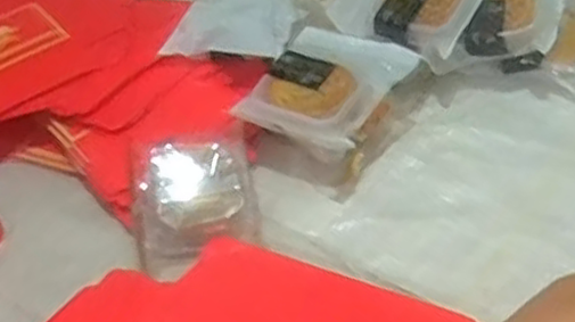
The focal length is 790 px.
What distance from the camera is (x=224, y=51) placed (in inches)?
25.78

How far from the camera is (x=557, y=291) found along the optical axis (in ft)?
1.065

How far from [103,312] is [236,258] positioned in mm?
97

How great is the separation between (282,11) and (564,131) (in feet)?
0.823

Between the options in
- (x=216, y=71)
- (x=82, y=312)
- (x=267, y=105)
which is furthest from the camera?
(x=216, y=71)

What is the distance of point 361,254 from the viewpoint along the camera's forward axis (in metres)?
0.566

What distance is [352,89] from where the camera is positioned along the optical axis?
0.619m

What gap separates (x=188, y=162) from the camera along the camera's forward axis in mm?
574

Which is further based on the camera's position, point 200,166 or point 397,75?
point 397,75

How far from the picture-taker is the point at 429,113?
0.656 m

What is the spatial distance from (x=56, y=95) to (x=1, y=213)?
0.342 feet

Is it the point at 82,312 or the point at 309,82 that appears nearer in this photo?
the point at 82,312

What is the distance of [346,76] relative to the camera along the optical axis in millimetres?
620

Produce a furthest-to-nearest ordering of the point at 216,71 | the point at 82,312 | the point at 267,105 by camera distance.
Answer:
the point at 216,71 → the point at 267,105 → the point at 82,312

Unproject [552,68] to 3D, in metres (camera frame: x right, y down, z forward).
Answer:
(0.216, -0.075, 0.647)

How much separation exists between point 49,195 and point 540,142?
0.391 m

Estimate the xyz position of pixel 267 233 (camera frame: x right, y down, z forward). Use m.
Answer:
(-0.015, 0.053, 0.582)

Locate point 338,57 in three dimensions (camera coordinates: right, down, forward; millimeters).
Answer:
(41, -83, 630)

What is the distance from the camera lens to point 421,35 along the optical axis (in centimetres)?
63.8

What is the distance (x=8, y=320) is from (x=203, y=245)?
5.65 inches

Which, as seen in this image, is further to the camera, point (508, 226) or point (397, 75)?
point (397, 75)

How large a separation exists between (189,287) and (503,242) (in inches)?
8.71

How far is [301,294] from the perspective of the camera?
0.527 metres
